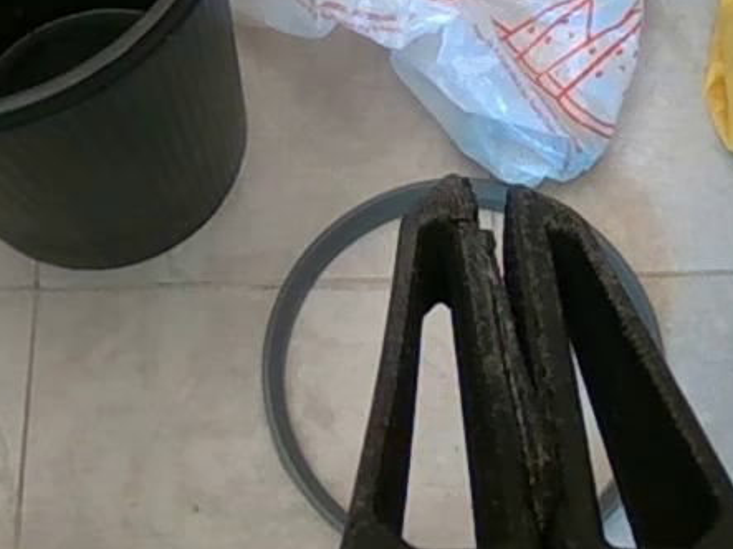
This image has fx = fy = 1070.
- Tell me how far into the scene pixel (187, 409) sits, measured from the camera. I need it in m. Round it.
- The depth is 0.69 m.
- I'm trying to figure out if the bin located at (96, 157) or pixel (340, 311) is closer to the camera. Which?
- The bin located at (96, 157).
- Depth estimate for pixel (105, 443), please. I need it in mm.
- Around 684 mm.
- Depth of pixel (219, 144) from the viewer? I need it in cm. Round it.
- I'd estimate 65 cm.
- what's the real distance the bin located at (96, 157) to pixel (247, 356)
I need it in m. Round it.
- Estimated: 0.21 m.
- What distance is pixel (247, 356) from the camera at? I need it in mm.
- It's 700 mm away.
